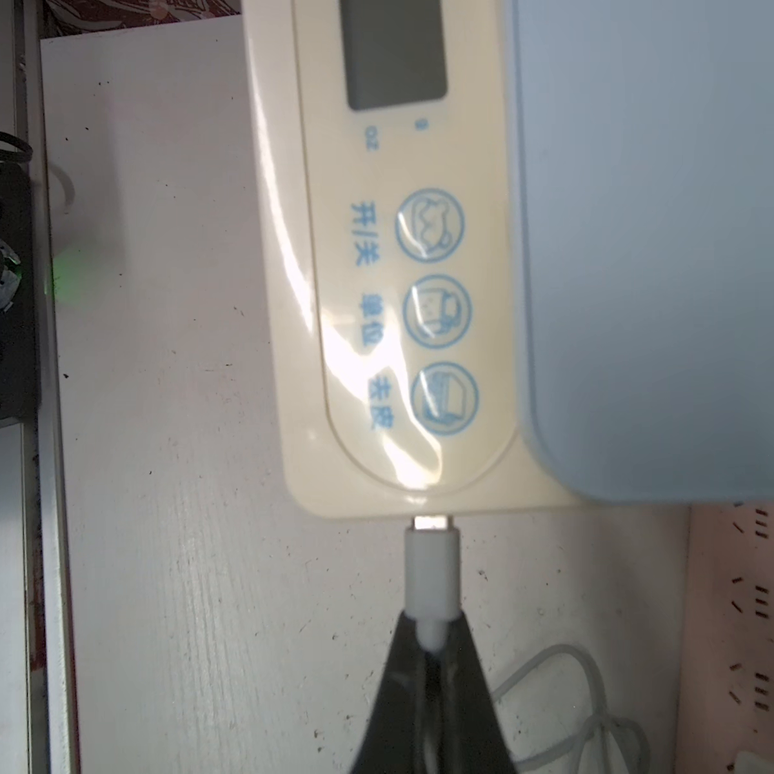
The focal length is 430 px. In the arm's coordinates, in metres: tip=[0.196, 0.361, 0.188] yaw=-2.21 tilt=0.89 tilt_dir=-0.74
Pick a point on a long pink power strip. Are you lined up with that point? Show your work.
Long pink power strip: pixel (732, 681)
Spot straight below the gripper: (393, 605)
Gap right in the image: about 0.180 m
Gap up in the image: about -0.033 m
Image right, in the arm's axes = (cos(yaw), sin(yaw)) = (cos(-2.21), sin(-2.21)) = (-0.597, -0.803)
Image up, in the arm's axes = (-sin(yaw), cos(yaw)) = (0.803, -0.597)
Move = gap right * image right + gap up * image up = 0.180 * (-0.597, -0.803) + (-0.033) * (0.803, -0.597) = (-0.134, -0.125) m
New position = tip + move = (0.196, 0.361) + (-0.134, -0.125) = (0.062, 0.236) m
Distance to move = sqrt((-0.134)^2 + (-0.125)^2) = 0.183 m
Lined up (within 0.02 m)? 0.183 >= 0.02, so no
